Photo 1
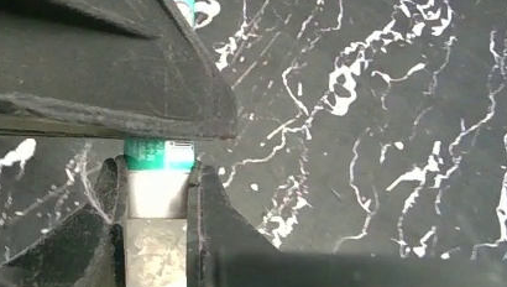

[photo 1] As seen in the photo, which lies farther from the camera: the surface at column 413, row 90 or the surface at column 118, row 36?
Out of the surface at column 413, row 90 and the surface at column 118, row 36, the one further from the camera is the surface at column 413, row 90.

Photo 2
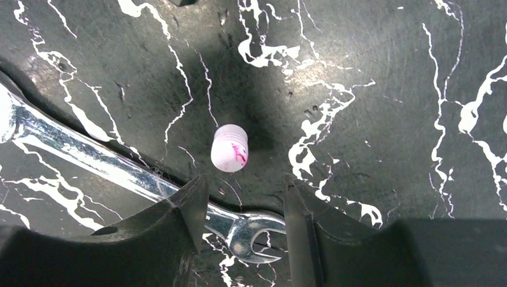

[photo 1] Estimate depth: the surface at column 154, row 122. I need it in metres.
Judging by eye, the surface at column 154, row 122 is 0.118 m from the camera.

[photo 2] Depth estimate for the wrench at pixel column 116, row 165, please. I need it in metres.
The wrench at pixel column 116, row 165 sits 0.164 m from the camera.

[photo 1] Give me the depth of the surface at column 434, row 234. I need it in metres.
The surface at column 434, row 234 has a depth from the camera of 0.431 m.

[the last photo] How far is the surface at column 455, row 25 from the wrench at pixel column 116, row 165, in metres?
A straight line from the surface at column 455, row 25 to the wrench at pixel column 116, row 165 would be 0.203 m long.

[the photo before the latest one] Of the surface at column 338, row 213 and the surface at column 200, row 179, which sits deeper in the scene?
Of the surface at column 338, row 213 and the surface at column 200, row 179, the one sitting further away is the surface at column 338, row 213.

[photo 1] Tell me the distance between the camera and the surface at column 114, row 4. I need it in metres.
Looking through the camera, the surface at column 114, row 4 is about 0.112 m away.

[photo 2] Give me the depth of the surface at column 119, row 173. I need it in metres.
The z-distance from the camera to the surface at column 119, row 173 is 0.167 m.

